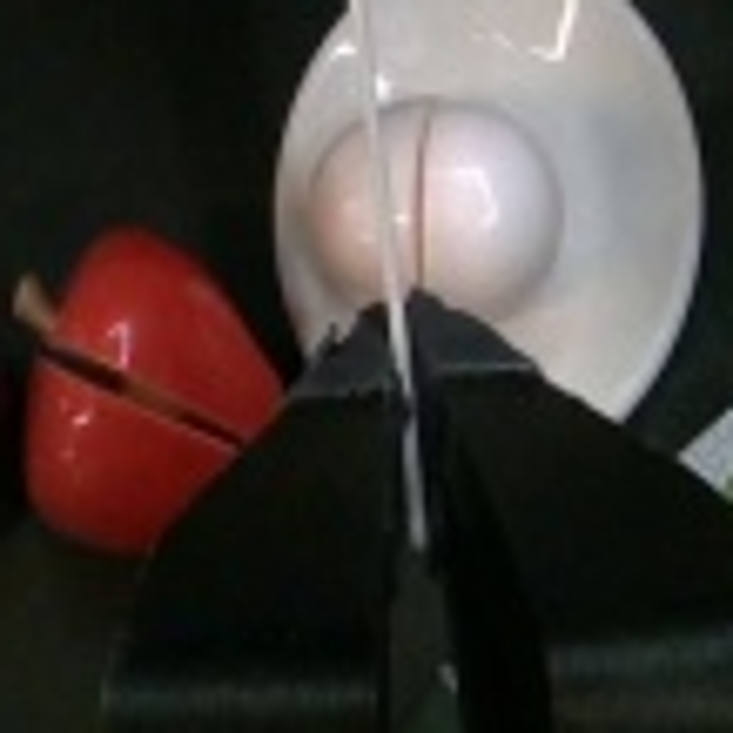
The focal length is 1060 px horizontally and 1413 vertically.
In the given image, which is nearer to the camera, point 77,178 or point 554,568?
point 554,568

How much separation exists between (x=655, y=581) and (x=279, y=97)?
0.205 metres

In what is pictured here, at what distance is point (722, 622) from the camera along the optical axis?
7.7 cm

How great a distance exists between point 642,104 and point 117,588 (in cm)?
15.0

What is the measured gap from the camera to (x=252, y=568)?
8.4cm

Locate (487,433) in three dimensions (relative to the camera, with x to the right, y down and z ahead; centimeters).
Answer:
(1.2, 0.5, 10.3)

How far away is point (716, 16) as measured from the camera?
0.251 metres

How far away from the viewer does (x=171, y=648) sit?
3.02 inches

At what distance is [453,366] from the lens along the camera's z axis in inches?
4.54

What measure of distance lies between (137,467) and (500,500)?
14.3 centimetres

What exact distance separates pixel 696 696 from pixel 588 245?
174 mm

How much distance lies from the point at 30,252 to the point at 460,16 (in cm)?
12.1

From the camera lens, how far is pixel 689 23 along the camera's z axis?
25.2cm

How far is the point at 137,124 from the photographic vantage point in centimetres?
27.6

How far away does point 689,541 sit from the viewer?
0.084 metres

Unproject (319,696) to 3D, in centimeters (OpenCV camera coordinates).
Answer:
(-0.3, 1.7, 7.4)

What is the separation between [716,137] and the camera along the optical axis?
246mm

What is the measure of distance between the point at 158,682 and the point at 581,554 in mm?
33

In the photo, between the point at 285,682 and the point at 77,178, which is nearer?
the point at 285,682

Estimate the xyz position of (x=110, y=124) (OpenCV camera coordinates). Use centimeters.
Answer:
(-6.8, -4.8, 27.8)
